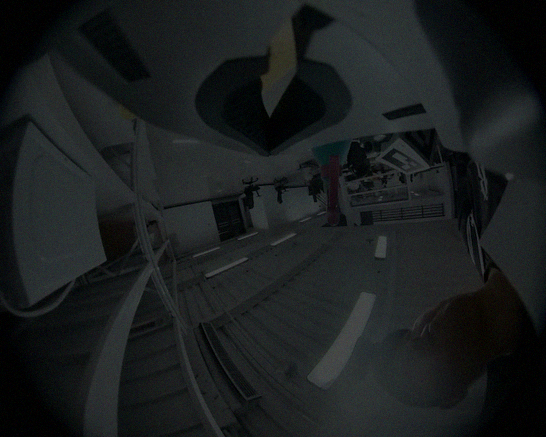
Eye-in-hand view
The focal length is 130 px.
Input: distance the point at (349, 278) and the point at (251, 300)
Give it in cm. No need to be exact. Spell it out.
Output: One hundred eighty-eight centimetres.
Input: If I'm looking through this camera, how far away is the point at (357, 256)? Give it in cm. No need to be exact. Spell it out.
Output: Two hundred seventy-seven centimetres.
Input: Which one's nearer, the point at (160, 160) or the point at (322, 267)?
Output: The point at (160, 160).
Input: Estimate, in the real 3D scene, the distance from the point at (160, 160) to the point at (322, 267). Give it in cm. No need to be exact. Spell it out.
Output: Four hundred six centimetres.
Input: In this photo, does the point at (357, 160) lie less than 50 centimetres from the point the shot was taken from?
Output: No.
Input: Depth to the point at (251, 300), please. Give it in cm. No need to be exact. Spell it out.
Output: Two hundred five centimetres.
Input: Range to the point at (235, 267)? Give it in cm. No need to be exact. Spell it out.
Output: Three hundred ninety-two centimetres.
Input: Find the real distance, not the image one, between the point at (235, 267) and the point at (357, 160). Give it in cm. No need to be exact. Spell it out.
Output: Four hundred seven centimetres.
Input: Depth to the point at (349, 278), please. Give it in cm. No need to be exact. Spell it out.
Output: Two hundred eleven centimetres.
